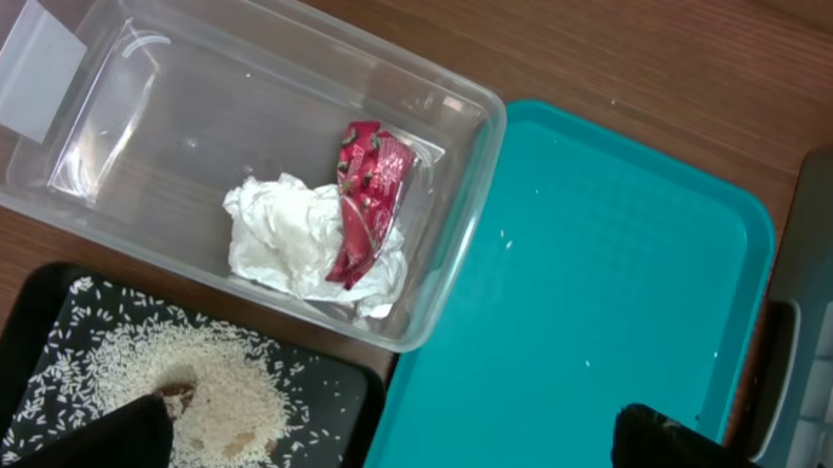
Where does the teal tray at (597,320) sit, left or right, with respect to the gripper? Tell me briefly.
=> Right for the teal tray at (597,320).
How far to the left or right of where the gripper is pointing is the black tray at (45,304)? Reply in plain English.
=> 26.7 cm to the left to line up with the black tray at (45,304).
What is the projected distance from the fingertips to the black tray at (45,304) along the approach direction? Tell me briefly.
=> Around 22.8 cm to go.
How far away along the pointing direction is the teal tray at (597,320) from the gripper fingertips? Tell me briefly.
=> Looks like 28.0 cm.
